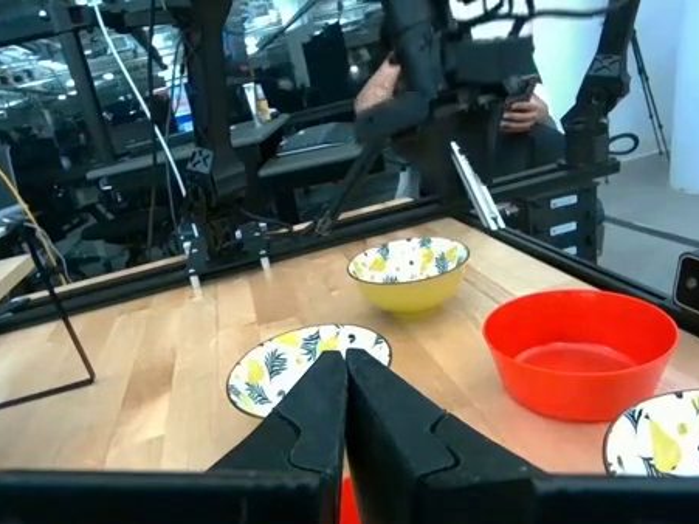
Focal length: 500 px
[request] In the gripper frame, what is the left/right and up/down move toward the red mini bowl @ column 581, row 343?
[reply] Right: 213 mm; down: 123 mm.
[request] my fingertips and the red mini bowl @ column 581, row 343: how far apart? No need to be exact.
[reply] 357 mm.
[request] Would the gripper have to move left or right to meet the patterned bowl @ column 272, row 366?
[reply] Left.
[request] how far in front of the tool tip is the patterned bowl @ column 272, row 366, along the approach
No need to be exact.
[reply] 259 mm.
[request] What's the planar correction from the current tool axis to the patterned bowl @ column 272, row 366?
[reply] Left: 32 mm; down: 143 mm.
